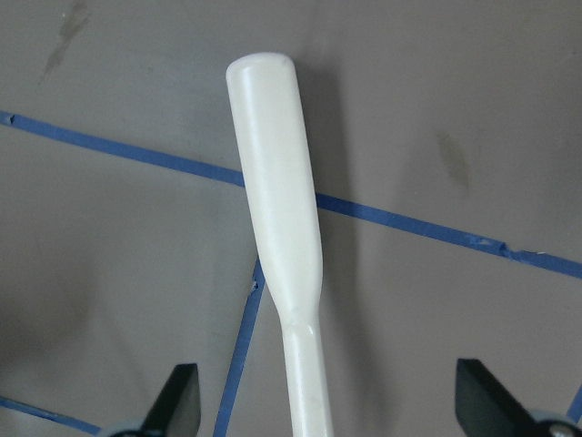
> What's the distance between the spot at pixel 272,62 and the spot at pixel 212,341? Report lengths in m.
0.211m
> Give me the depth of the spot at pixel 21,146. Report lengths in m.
0.308m
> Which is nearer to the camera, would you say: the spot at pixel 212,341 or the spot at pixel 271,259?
The spot at pixel 271,259
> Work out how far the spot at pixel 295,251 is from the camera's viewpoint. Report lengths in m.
0.239m
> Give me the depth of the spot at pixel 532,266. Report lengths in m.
0.282m
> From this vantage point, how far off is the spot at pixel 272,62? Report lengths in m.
0.219m
